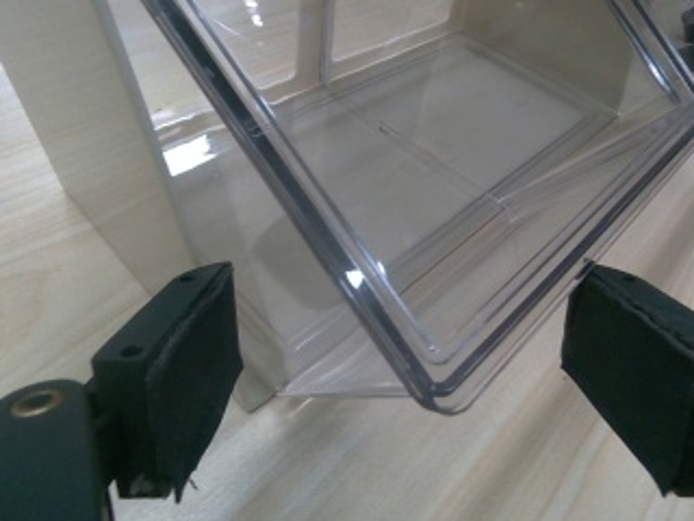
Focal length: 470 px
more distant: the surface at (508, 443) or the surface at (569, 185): surface at (569, 185)
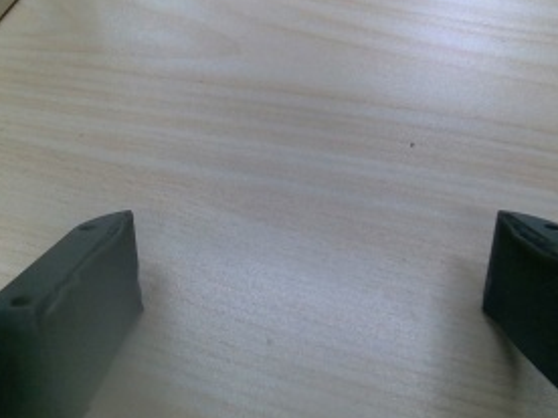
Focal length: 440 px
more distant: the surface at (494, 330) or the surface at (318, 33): surface at (318, 33)
